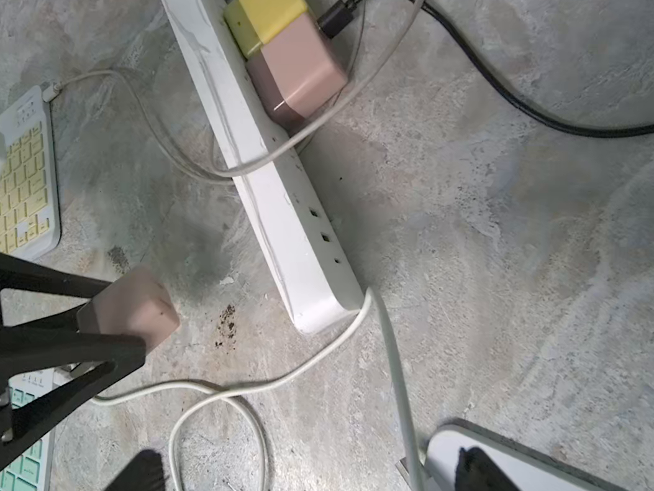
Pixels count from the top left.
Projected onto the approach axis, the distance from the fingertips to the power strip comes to 115 mm.
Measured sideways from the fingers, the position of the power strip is 5 mm left.
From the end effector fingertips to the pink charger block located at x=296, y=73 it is 187 mm.
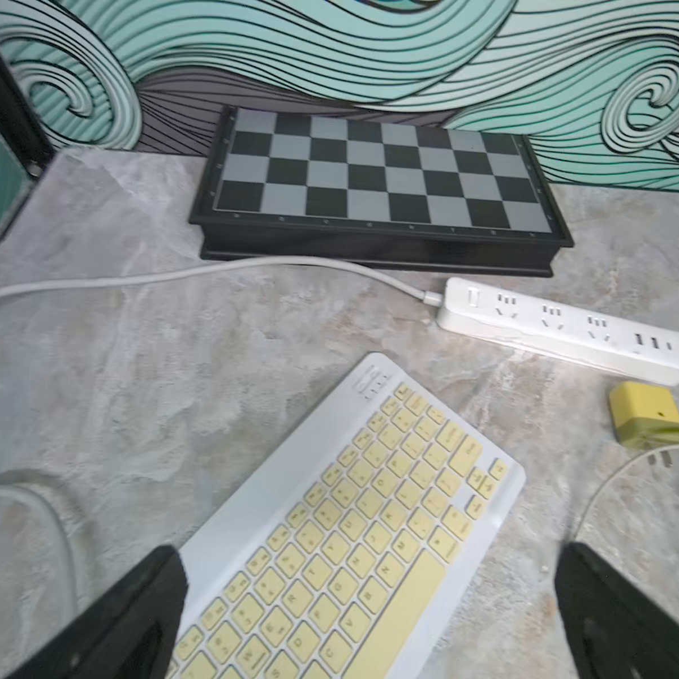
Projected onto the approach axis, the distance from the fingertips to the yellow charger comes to 174 mm.
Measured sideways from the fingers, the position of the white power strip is 155 mm right.
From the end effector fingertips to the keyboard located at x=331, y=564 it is 175 mm.
